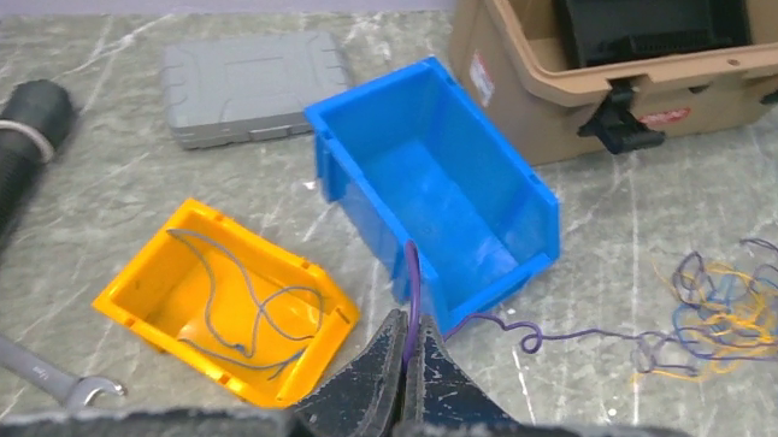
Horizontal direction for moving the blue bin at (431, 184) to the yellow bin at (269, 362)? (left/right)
Left.
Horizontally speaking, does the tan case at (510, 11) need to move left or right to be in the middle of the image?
Left.
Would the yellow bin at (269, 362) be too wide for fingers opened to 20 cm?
No.
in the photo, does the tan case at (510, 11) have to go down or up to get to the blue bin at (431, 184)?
Down.
